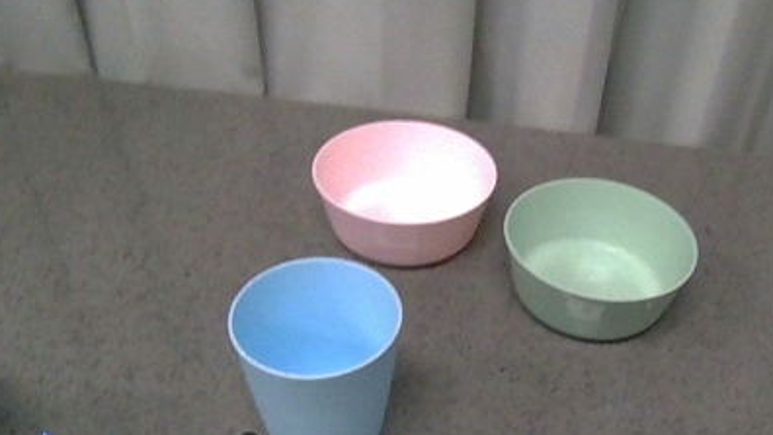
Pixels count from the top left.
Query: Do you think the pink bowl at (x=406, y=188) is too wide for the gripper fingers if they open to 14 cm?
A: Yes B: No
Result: B
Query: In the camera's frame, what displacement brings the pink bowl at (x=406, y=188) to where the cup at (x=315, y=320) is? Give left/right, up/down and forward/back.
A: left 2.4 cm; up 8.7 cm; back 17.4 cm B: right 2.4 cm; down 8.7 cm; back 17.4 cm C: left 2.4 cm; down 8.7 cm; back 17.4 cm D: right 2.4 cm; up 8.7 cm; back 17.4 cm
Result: C
